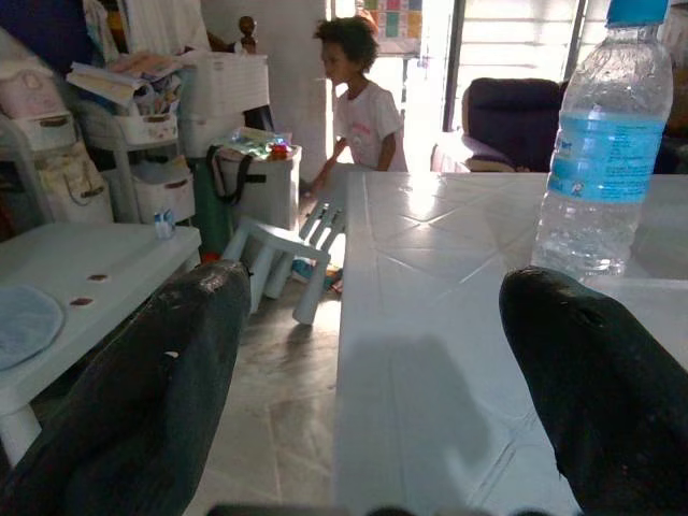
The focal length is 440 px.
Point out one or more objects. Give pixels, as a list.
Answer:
- water bottle [602,151]

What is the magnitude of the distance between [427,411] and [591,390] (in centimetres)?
18.1

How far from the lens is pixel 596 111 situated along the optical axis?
0.908 ft

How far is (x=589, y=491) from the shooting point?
0.230 ft

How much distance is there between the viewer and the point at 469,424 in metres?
0.230

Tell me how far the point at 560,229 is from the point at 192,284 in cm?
30.1

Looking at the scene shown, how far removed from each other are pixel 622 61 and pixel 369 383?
0.830 feet

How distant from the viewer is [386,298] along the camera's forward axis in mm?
359

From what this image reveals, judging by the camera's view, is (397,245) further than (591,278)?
Yes

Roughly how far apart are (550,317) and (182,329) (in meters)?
0.065

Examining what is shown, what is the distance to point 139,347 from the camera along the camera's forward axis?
0.064 metres

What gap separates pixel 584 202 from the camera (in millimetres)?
298

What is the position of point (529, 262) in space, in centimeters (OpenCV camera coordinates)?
(17.8, 0.5, 43.2)

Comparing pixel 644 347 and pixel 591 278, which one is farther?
pixel 591 278

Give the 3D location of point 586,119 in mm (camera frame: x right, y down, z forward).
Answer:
(155, -91, 284)

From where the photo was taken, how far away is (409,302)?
1.155 feet

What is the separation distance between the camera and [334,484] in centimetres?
19.6

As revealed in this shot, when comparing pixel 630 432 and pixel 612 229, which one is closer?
pixel 630 432
